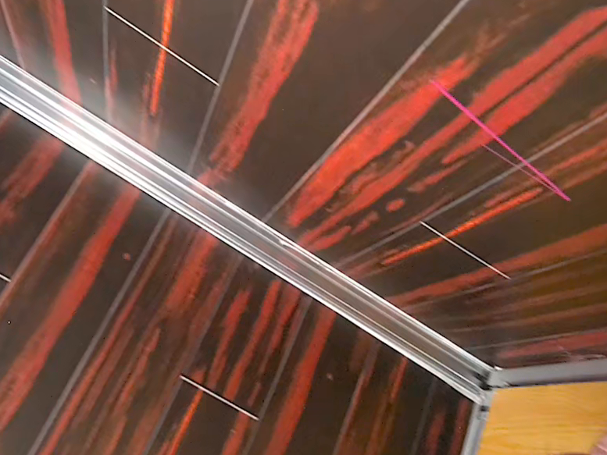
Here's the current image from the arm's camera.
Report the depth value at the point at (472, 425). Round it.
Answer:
75 centimetres
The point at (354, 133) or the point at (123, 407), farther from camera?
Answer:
the point at (123, 407)
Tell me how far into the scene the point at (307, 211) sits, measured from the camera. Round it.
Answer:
61 centimetres
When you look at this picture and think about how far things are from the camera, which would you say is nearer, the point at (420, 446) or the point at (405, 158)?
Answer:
the point at (405, 158)
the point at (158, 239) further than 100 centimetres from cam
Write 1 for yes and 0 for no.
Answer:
0
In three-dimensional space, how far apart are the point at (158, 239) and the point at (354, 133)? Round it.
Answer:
33 centimetres
